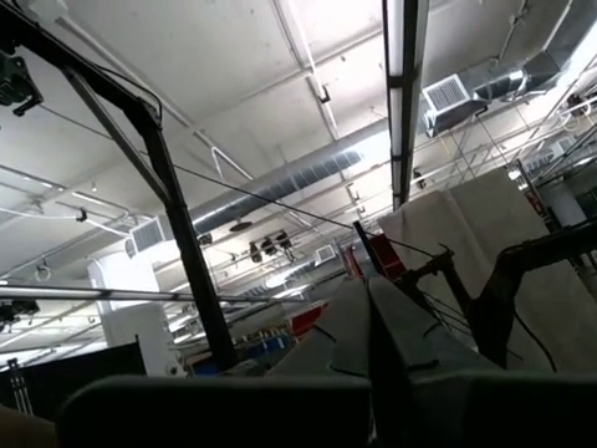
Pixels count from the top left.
Prompt: Which has more distance from the camera: the point at 75,203 or the point at 365,31?
(A) the point at 75,203 (B) the point at 365,31
Response: (A) the point at 75,203

Prompt: in the picture how much farther away the point at 228,164 is than the point at 203,66
(A) 3.8 ft (B) 6.2 ft (C) 16.2 ft (D) 10.0 ft
Response: (A) 3.8 ft

Prompt: does the point at 75,32 sit further than 20 ft away from the lens
(A) No (B) Yes
Response: (A) No

Prompt: Which of the point at 87,199 or the point at 472,198 is the shorter distance from the camera?
(A) the point at 472,198 (B) the point at 87,199
Response: (A) the point at 472,198

Prompt: Estimate how far the point at 87,199 lies from the point at 228,164 in the physical scene.
(A) 4.2 ft (B) 2.6 ft
Response: (A) 4.2 ft

Prompt: What's the 3D distance the point at 365,31 to the point at 203,66?
(A) 1.9 ft (B) 0.4 ft (C) 0.9 ft (D) 4.1 ft
Response: (D) 4.1 ft

